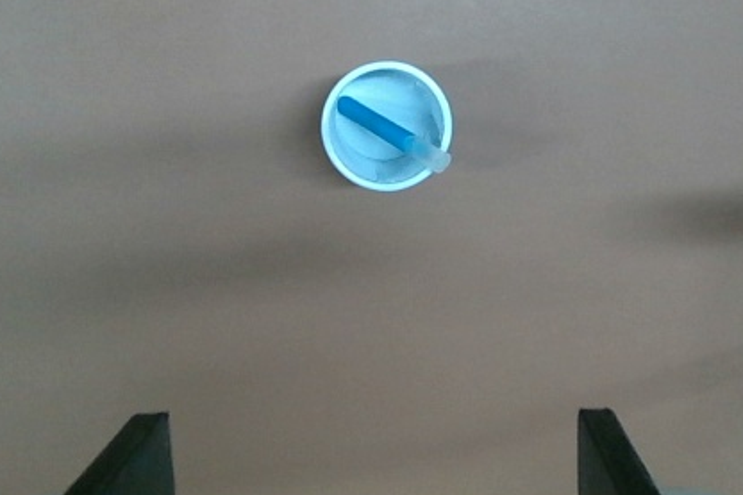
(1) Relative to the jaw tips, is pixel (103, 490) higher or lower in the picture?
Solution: Pixel (103, 490) is lower in the picture.
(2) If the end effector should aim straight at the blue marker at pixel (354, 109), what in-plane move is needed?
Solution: That's 3.7 centimetres to the left and 6.6 centimetres up.
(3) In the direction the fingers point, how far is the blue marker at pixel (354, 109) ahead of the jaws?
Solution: 38.4 centimetres ahead.
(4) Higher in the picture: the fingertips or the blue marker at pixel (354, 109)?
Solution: In the picture, the blue marker at pixel (354, 109) appears higher than the fingertips.
